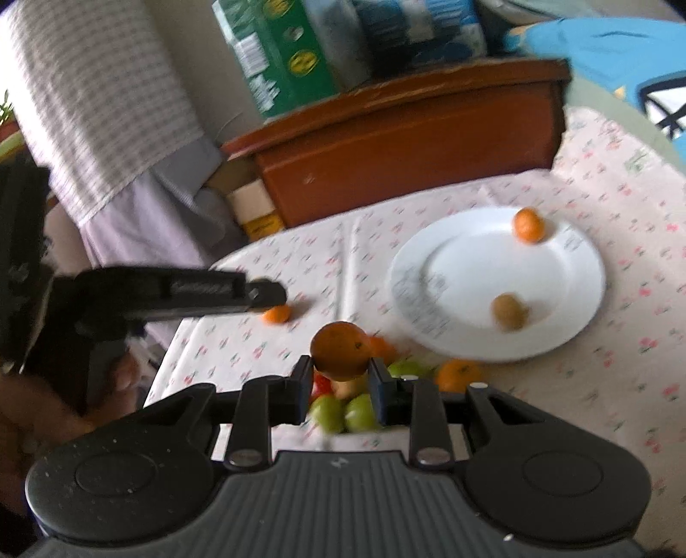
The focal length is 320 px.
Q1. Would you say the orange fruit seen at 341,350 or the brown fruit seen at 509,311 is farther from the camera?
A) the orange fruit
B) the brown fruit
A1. B)

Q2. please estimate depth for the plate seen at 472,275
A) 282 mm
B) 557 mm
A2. A)

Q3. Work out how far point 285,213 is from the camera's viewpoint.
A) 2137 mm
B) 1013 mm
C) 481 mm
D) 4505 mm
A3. C)

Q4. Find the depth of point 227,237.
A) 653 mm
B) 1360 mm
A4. A)

